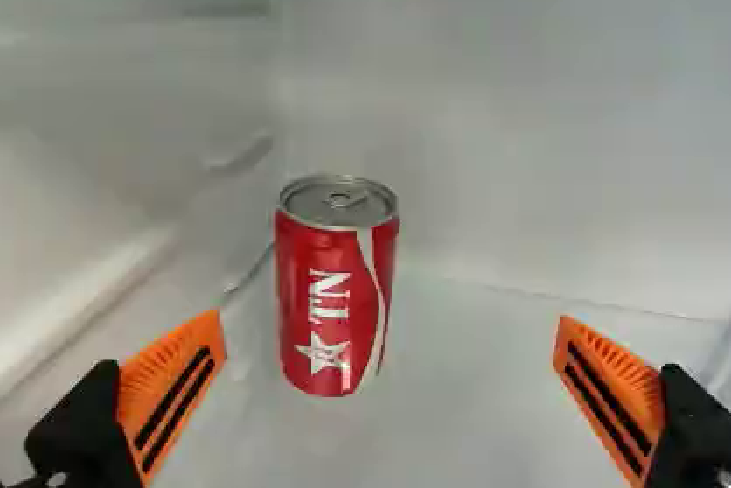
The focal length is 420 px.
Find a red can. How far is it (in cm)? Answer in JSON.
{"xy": [336, 221], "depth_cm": 17.5}
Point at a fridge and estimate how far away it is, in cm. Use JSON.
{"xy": [619, 28], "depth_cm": 25.3}
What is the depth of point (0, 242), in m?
0.122
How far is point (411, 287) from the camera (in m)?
0.346
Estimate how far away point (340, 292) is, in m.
0.182
